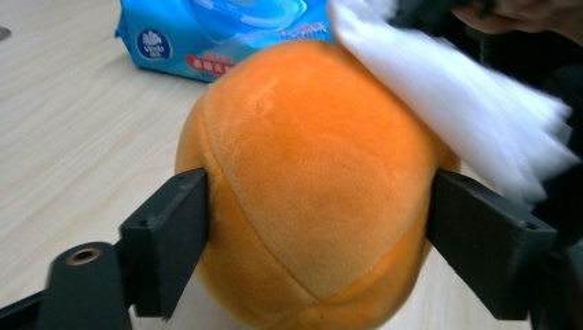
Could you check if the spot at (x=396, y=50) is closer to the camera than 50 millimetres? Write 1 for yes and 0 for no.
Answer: 0
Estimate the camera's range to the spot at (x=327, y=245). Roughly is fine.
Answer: Approximately 75 millimetres.
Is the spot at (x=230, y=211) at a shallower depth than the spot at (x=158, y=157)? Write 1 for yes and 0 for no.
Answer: 1
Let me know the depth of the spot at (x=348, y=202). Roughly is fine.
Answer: Approximately 75 millimetres.
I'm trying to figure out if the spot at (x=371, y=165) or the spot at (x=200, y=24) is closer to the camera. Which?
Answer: The spot at (x=371, y=165).
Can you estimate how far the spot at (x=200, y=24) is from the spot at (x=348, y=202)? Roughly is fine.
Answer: Approximately 229 millimetres.
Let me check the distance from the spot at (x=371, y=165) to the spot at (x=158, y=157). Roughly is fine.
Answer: Approximately 182 millimetres.
